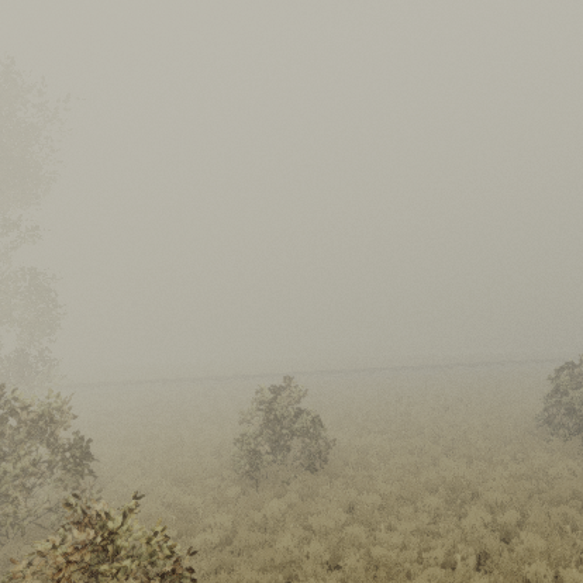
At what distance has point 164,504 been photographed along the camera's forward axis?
1320 cm

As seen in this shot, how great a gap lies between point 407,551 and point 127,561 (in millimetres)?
5480

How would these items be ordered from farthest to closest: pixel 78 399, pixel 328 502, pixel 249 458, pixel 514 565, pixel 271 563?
pixel 78 399 → pixel 249 458 → pixel 328 502 → pixel 271 563 → pixel 514 565

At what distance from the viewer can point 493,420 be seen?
19.0 m

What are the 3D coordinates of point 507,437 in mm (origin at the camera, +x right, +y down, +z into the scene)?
(8544, 5739, 16901)

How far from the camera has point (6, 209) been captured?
26.5 meters

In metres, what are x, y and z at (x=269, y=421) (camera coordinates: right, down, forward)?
(-0.55, 3.97, 14.10)

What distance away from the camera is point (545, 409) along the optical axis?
16.8m

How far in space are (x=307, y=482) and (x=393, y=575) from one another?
213 inches

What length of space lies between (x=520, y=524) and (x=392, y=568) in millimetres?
3924

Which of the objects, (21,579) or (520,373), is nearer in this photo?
(21,579)

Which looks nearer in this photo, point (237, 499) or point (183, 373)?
point (237, 499)

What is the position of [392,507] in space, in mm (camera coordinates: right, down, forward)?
(2561, 5355, 11117)

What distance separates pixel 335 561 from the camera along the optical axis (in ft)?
30.2

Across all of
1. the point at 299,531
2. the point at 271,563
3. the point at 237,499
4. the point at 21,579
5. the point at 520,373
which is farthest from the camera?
the point at 520,373

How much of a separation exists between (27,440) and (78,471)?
4.09 feet

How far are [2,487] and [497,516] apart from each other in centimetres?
1014

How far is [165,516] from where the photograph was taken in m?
11.7

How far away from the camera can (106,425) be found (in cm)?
2227

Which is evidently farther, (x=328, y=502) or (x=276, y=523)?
(x=328, y=502)

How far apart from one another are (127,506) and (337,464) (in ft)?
27.6

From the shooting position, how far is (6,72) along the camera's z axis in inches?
922
